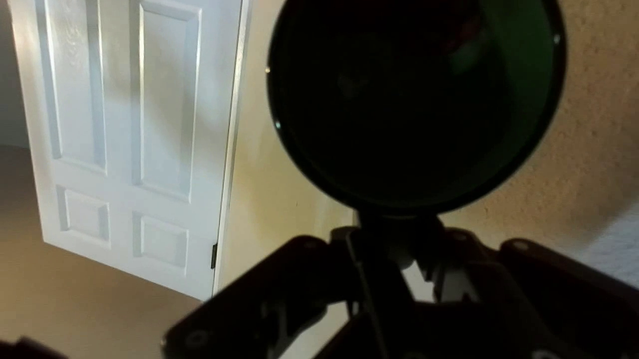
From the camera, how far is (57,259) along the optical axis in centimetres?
135.6

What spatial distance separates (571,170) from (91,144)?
1.28 meters

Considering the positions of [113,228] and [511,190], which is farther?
[113,228]

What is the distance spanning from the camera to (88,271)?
1305 millimetres

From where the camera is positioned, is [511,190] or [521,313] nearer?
[521,313]

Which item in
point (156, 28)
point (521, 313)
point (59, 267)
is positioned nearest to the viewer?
point (521, 313)

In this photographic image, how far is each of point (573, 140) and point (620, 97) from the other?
0.098ft

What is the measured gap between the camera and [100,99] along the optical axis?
1.10 metres

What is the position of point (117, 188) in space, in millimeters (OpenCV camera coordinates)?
(-643, 24, 1152)

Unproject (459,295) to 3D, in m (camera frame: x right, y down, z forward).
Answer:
(0.039, 0.033, 0.104)

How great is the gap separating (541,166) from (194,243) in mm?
1042

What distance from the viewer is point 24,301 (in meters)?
1.17

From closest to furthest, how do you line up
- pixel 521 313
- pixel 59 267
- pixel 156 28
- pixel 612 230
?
pixel 521 313 < pixel 612 230 < pixel 156 28 < pixel 59 267

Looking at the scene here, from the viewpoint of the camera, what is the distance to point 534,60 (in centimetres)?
12.7

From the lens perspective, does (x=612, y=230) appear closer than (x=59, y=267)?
Yes

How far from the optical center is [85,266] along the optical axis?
4.350 ft

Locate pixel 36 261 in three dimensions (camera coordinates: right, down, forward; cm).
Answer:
(-104.6, 29.7, 134.2)

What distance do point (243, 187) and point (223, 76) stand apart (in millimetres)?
304

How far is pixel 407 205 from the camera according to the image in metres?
0.14

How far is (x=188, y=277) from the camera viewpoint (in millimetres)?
1138

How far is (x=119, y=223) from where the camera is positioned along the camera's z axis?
117.3 cm

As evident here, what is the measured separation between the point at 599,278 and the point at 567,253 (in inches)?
4.92

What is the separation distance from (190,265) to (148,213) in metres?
0.21
